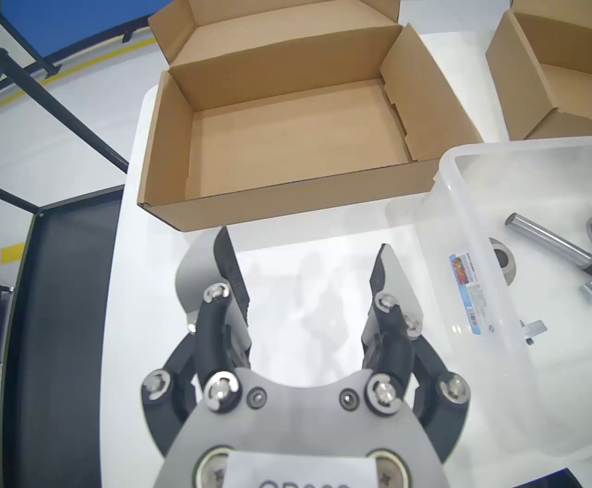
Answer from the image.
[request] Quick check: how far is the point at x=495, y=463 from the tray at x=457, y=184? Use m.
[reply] 0.234
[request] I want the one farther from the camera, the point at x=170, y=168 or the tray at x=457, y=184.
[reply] point at x=170, y=168
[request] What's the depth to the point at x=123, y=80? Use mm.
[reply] 1160
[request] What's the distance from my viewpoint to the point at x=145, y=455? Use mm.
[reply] 191
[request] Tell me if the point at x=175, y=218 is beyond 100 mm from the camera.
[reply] Yes.
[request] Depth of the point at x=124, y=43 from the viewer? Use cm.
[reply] 131.8
